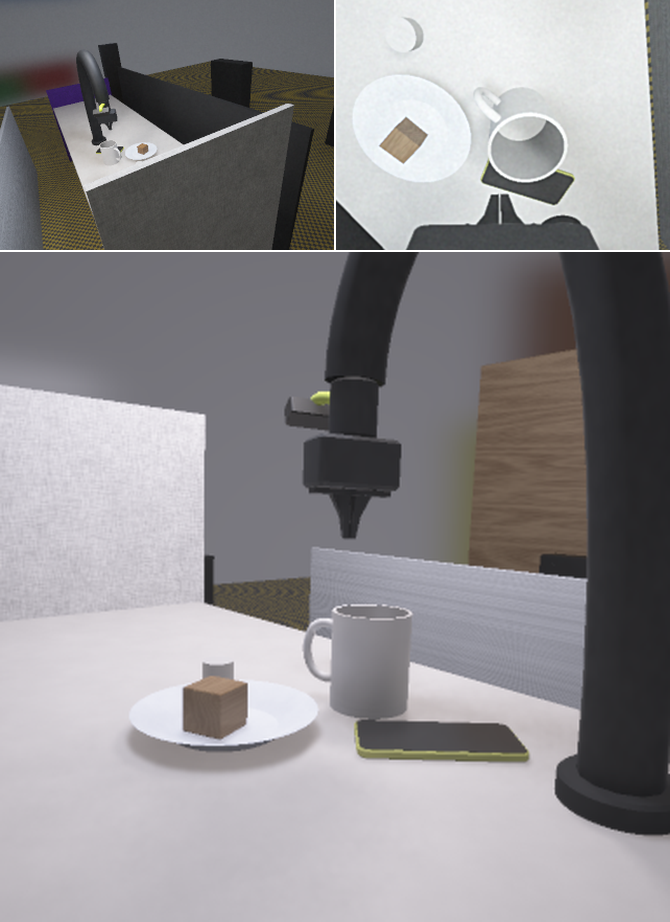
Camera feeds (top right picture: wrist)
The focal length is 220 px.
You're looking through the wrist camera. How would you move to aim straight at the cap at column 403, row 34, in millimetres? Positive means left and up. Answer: [110, 111]
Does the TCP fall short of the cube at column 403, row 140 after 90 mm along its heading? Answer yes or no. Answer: yes
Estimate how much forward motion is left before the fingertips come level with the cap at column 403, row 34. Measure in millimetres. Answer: 147
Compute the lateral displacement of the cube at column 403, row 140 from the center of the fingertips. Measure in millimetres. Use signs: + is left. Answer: 130
